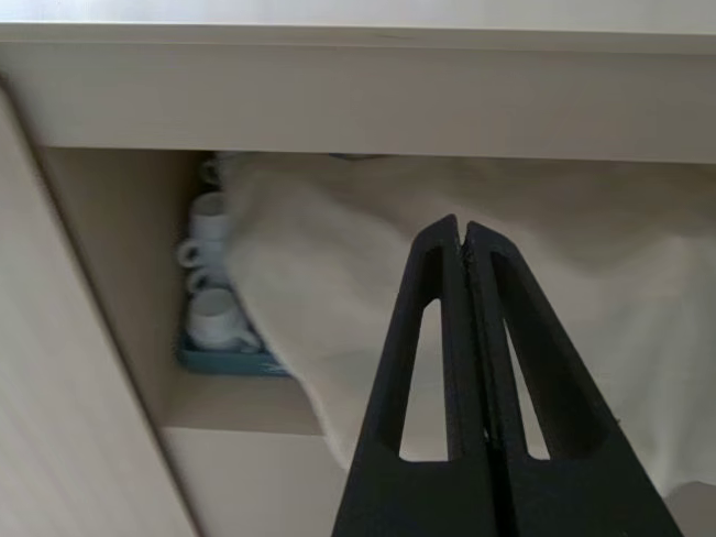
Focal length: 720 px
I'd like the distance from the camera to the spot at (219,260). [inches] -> Estimated at 34.5 inches.
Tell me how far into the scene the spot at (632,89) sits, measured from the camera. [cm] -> Looks like 49.2 centimetres.
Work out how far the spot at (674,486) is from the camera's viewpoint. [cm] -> Around 77.6 centimetres.
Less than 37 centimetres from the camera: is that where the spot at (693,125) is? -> No.
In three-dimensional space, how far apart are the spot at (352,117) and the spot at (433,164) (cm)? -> Approximately 29.9 centimetres.
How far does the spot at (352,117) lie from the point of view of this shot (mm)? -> The spot at (352,117) sits about 537 millimetres away.
